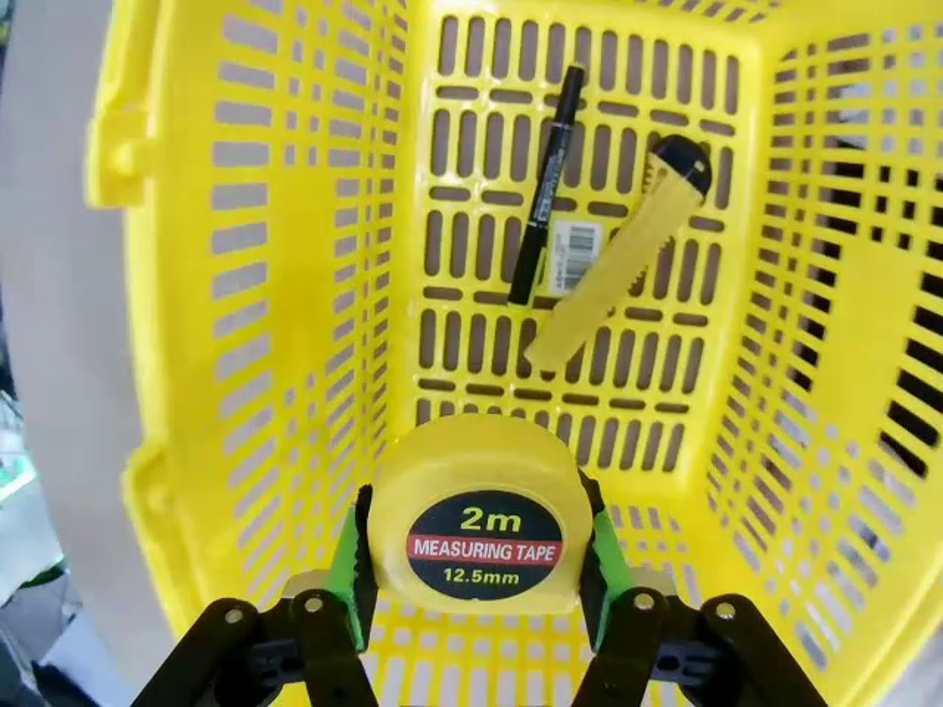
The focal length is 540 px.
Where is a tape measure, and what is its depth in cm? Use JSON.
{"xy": [479, 522], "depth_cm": 11.6}
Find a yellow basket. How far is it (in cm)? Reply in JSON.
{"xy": [318, 162], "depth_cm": 17.5}
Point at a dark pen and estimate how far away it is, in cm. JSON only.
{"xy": [532, 254], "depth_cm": 26.6}
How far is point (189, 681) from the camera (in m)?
0.073
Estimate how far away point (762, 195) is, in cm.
24.4
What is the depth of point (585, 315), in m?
0.277
